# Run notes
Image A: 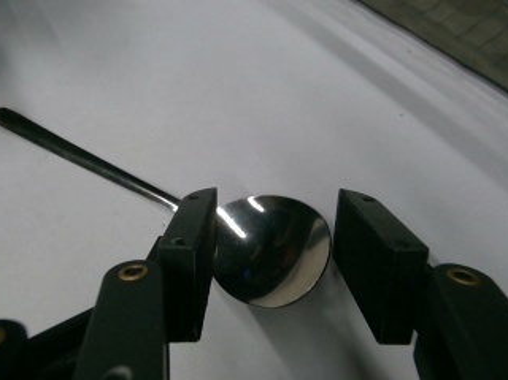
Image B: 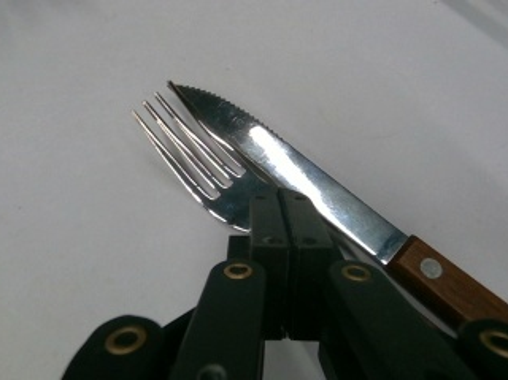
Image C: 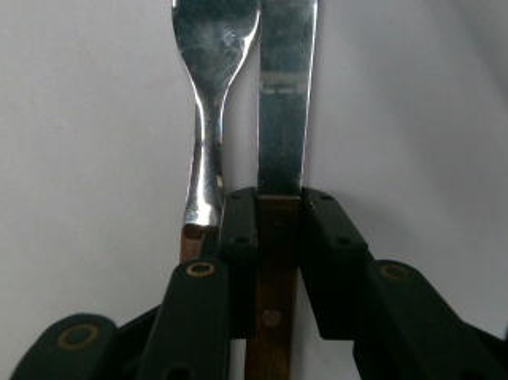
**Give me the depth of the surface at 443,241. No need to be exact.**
11 centimetres

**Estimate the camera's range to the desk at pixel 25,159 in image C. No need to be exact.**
10 centimetres

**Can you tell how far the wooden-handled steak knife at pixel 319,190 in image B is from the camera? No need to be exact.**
10 centimetres

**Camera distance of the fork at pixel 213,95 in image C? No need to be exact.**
10 centimetres

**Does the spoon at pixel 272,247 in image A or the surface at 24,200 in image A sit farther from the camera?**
The surface at 24,200 in image A

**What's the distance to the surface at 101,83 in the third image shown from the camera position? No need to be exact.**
10 centimetres

